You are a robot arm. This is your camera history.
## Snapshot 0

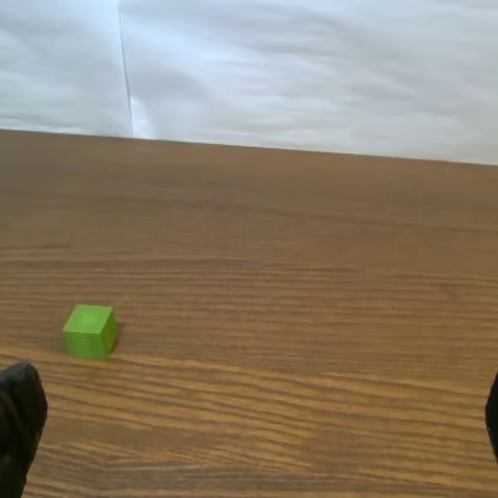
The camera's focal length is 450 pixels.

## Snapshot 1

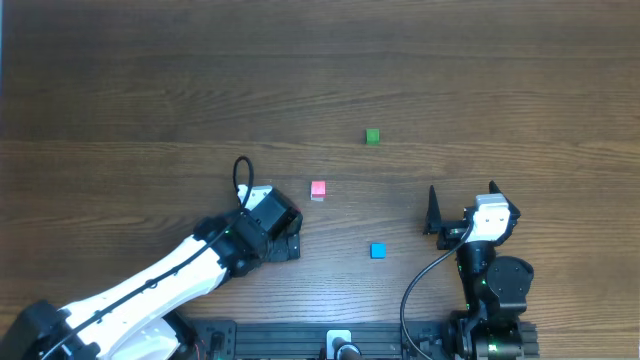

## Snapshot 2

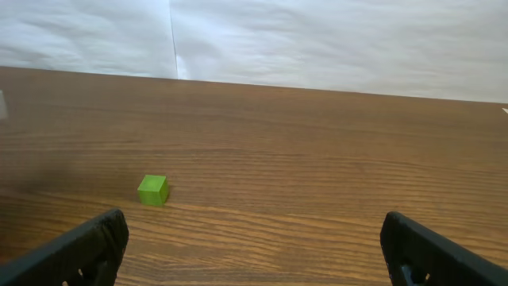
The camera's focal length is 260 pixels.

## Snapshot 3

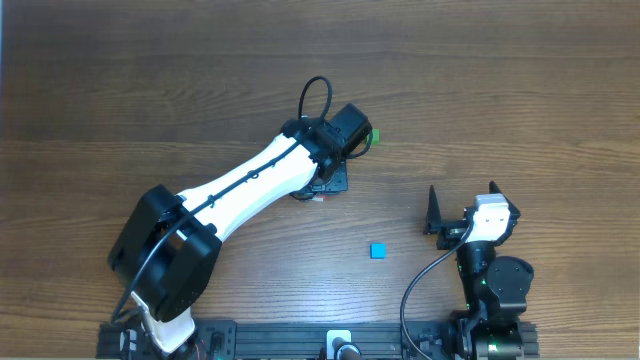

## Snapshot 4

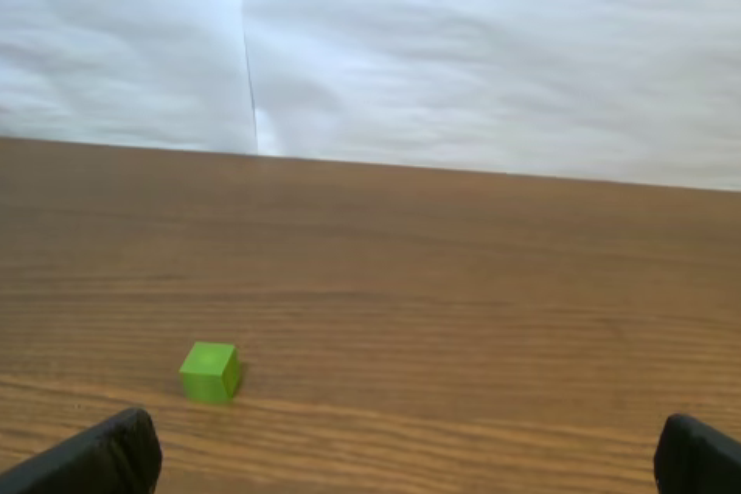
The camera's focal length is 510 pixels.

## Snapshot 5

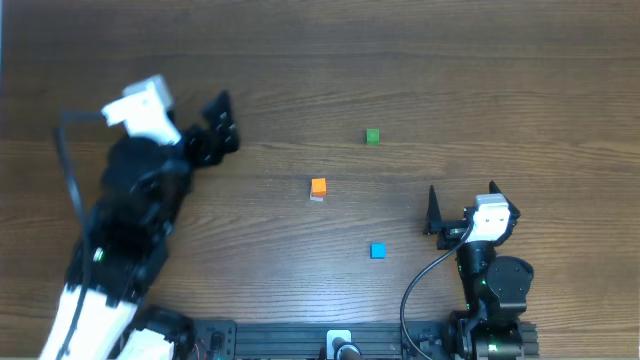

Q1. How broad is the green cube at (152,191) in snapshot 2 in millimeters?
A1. Close to 37 mm.

